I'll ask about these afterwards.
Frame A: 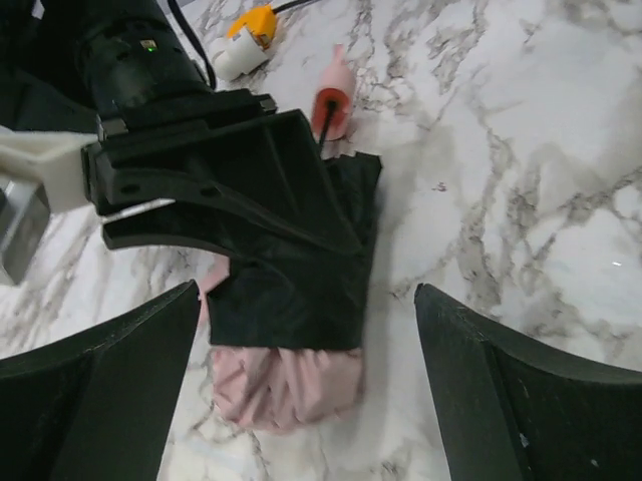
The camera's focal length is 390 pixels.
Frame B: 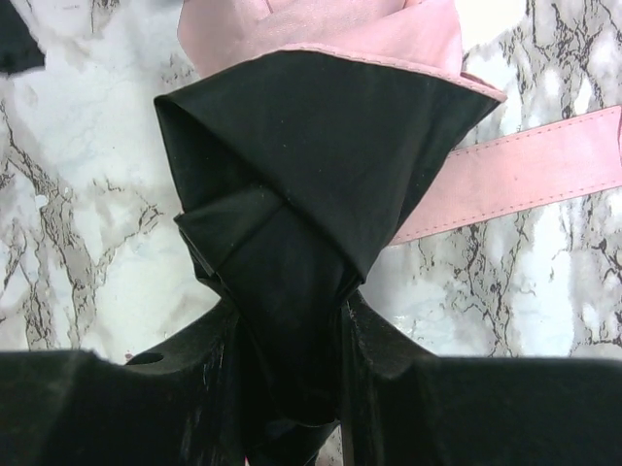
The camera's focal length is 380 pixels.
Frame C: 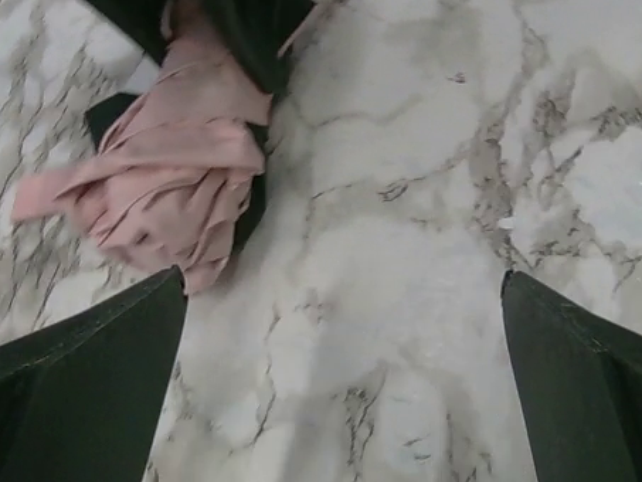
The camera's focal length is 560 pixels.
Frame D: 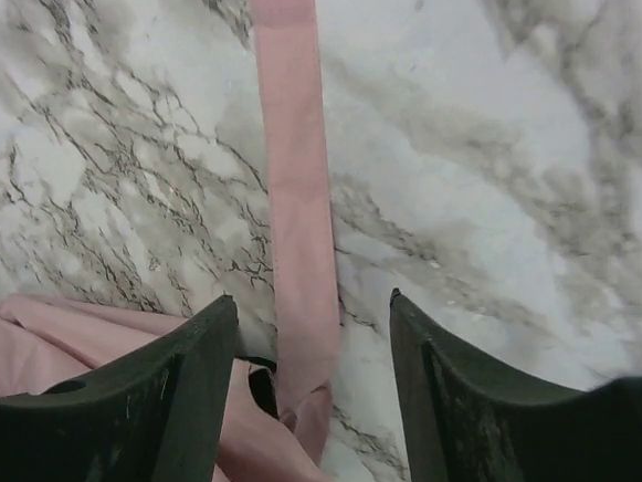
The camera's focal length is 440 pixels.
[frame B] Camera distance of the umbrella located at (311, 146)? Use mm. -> 84
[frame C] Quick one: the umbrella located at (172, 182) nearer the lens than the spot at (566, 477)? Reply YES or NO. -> NO
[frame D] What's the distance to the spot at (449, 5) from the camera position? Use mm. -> 196
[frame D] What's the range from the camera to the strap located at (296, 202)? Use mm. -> 213
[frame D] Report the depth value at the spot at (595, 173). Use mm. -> 198
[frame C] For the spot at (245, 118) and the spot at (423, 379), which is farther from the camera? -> spot at (245, 118)
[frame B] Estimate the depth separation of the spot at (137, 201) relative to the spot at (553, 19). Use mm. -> 27
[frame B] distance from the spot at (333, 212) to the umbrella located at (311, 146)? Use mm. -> 16
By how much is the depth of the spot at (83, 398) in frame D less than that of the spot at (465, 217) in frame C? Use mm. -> 162
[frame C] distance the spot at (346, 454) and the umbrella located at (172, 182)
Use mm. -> 116
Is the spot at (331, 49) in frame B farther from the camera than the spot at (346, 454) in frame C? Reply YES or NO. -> NO
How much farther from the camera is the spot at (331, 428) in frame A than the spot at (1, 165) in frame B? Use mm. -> 34
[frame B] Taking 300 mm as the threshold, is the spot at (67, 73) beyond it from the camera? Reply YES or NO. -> NO
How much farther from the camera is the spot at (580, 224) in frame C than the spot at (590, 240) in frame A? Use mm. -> 28
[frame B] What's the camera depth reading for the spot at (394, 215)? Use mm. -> 105
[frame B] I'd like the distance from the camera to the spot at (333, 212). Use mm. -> 91
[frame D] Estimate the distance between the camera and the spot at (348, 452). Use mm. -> 227
